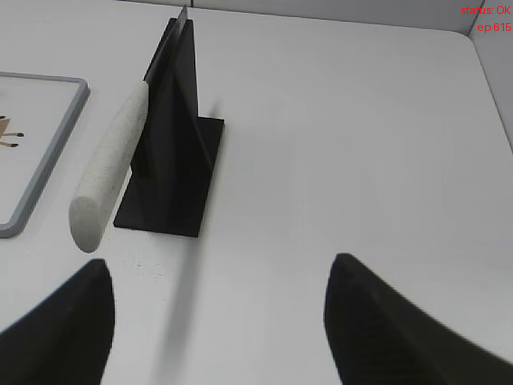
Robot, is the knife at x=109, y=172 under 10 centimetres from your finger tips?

No.

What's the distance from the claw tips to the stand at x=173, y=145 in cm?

27.1 centimetres.

